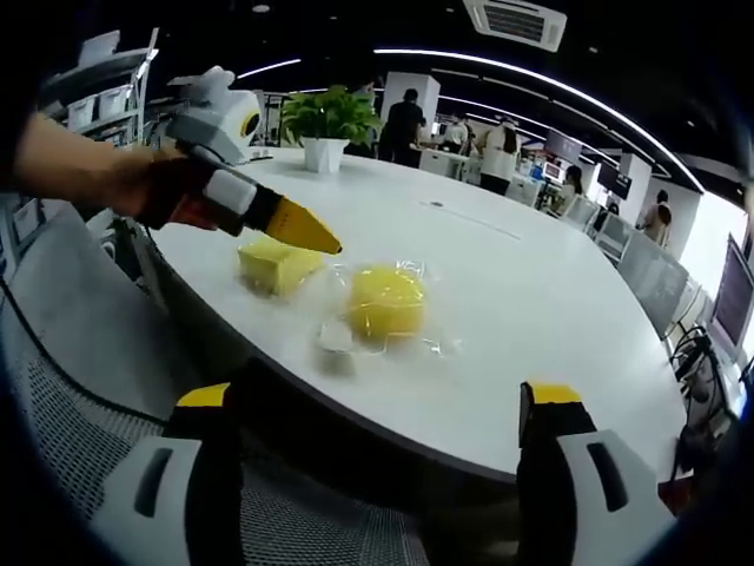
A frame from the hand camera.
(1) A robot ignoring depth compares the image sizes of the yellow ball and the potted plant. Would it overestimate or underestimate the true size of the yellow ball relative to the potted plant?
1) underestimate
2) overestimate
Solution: 2
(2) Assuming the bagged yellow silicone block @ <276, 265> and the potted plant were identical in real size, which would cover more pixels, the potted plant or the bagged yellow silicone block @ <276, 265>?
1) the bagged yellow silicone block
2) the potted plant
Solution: 1
